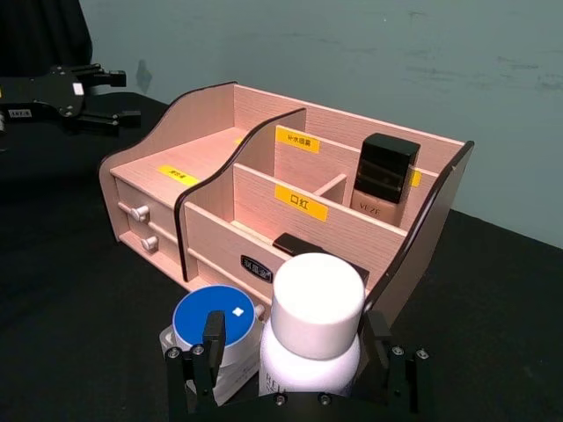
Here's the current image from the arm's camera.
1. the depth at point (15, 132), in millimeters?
611 mm
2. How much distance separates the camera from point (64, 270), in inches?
13 in
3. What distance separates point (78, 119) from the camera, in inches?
14 in
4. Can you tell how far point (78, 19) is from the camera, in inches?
36 in
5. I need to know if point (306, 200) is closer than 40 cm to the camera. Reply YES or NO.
YES
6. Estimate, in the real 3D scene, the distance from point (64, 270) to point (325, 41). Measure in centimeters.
44 cm
